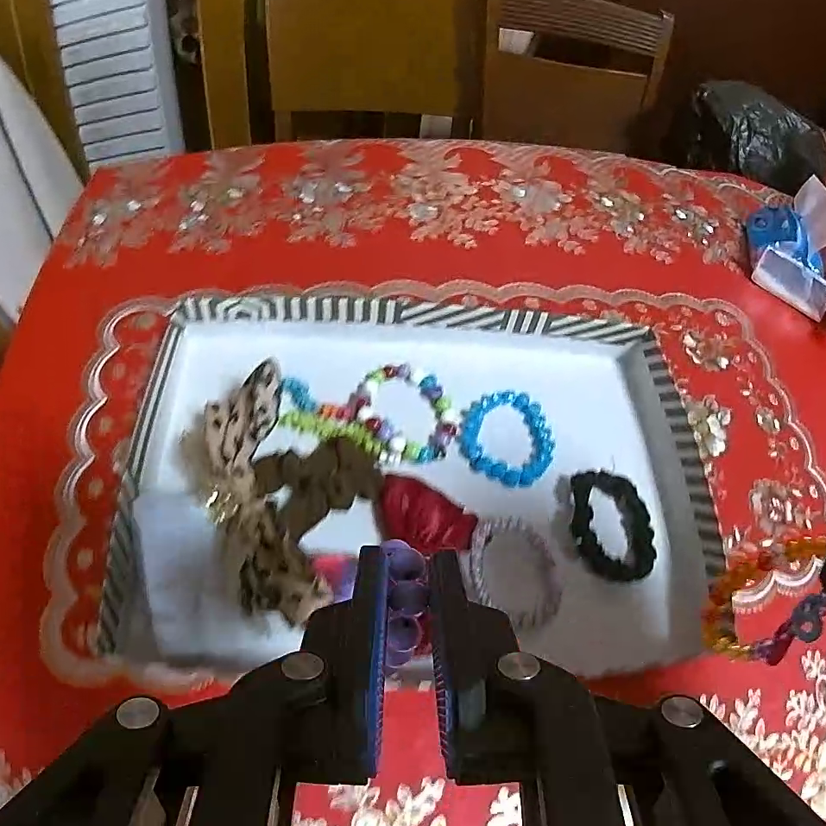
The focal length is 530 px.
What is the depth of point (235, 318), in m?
0.332
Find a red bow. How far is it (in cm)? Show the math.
Location: (432, 523)
Endpoints: (378, 499), (471, 538)
Size in the image = √((471 − 378)² + (538 − 499)²) = 101 px
Real size ≈ 5.4 cm
Depth = focal length × real size ÷ size in the image = 530 × 5.4 ÷ 101 = 28.3 cm
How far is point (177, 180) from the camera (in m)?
0.456
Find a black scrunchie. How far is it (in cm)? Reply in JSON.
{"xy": [619, 488], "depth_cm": 30.5}
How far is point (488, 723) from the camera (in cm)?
6.7
